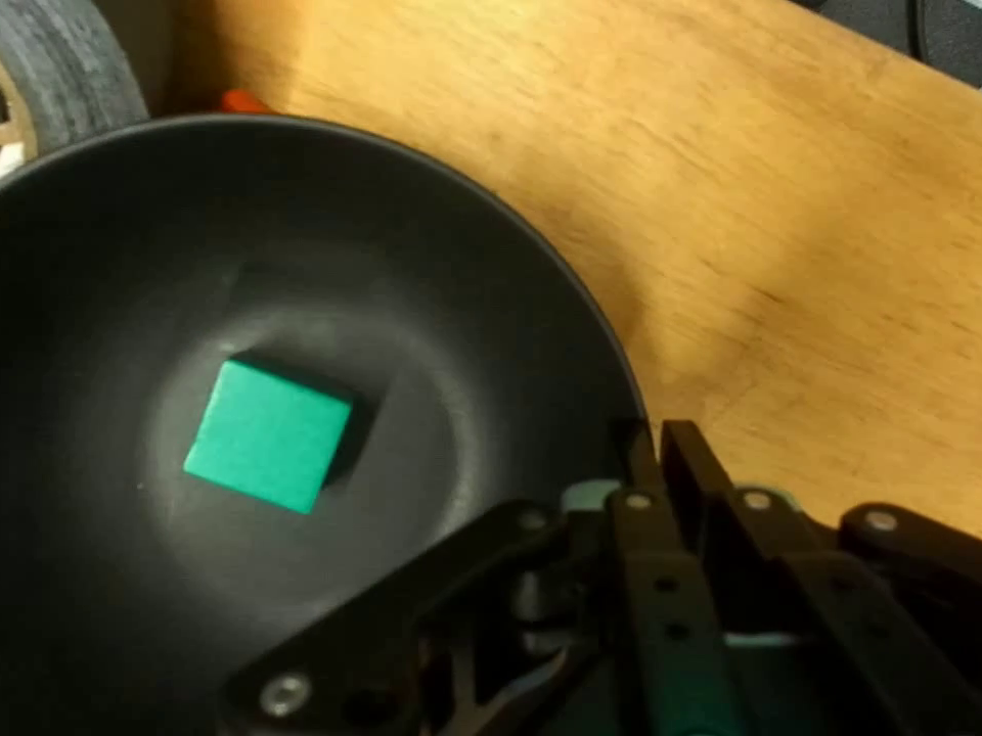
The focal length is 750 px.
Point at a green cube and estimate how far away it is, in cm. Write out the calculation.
Pixel: (273, 422)
Endpoints: (204, 413), (331, 461)
Apparent span = sqrt((331 - 204)**2 + (461 - 413)**2) = 136 px
Actual span ~ 3.4 cm
Distance = focal length * actual span / apparent span = 750 * 3.4 / 136 = 18.8 cm
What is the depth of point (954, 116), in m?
0.189
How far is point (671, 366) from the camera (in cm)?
21.7
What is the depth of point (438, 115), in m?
0.207
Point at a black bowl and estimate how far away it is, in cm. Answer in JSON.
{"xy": [82, 581], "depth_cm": 18.9}
